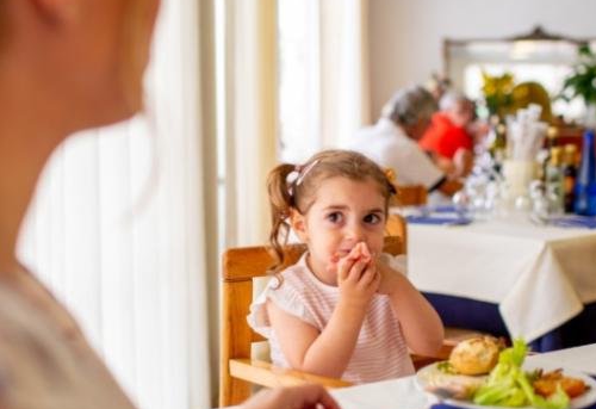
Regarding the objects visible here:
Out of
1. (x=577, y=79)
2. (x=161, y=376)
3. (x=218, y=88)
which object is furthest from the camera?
(x=577, y=79)

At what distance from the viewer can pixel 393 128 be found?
4.68 meters

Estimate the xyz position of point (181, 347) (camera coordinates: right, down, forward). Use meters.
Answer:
(-0.45, 0.55, 3.36)

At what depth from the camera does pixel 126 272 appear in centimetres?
294

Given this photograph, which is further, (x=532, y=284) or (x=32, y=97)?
(x=532, y=284)

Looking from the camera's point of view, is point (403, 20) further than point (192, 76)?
Yes

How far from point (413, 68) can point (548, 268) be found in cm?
497

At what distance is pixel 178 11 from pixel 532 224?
1528 mm

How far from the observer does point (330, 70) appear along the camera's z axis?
6.97 m

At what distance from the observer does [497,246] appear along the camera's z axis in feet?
9.57

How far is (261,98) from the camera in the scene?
4223mm

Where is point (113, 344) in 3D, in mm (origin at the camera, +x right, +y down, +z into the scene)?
(-615, 465, 2886)

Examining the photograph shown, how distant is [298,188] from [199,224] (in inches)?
61.9

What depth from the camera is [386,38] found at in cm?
761

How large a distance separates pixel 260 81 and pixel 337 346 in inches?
107

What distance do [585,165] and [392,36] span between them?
166 inches

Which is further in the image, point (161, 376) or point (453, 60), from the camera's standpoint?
point (453, 60)

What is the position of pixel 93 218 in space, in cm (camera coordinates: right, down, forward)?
(-65, 5, 276)

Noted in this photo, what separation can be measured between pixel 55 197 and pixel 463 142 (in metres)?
3.42

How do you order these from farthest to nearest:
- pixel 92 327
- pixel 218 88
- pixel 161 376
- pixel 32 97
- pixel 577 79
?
1. pixel 577 79
2. pixel 218 88
3. pixel 161 376
4. pixel 92 327
5. pixel 32 97

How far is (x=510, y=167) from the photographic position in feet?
11.6

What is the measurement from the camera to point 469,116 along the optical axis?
5.57 m

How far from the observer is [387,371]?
6.10 ft
